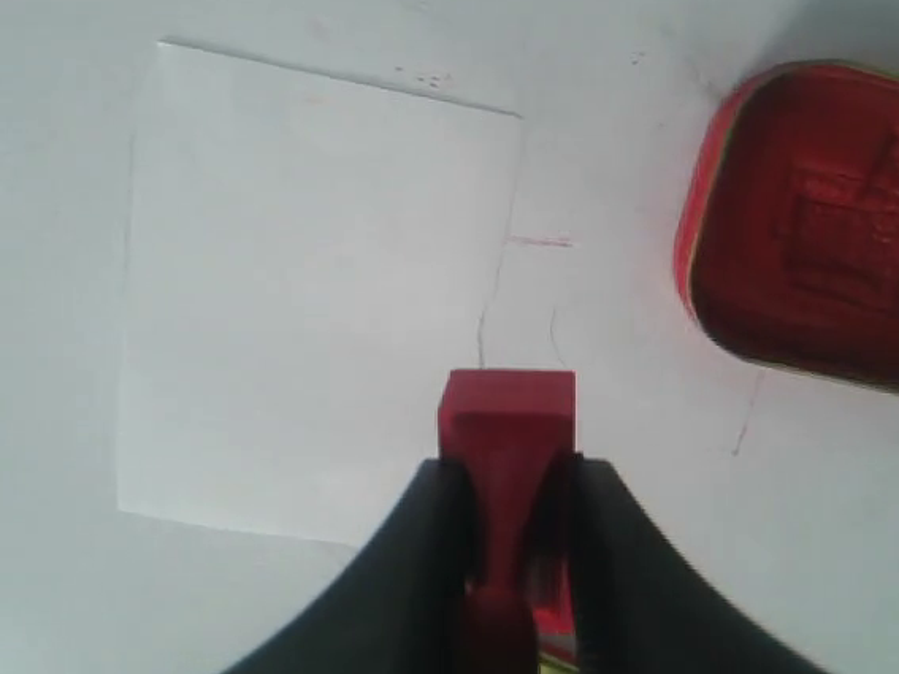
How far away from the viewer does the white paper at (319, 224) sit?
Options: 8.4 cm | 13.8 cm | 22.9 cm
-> 22.9 cm
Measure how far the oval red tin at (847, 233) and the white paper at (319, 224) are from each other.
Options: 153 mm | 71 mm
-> 153 mm
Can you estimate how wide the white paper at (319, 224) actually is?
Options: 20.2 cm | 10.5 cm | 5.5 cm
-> 10.5 cm
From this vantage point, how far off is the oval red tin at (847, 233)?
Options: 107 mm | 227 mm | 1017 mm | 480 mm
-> 227 mm
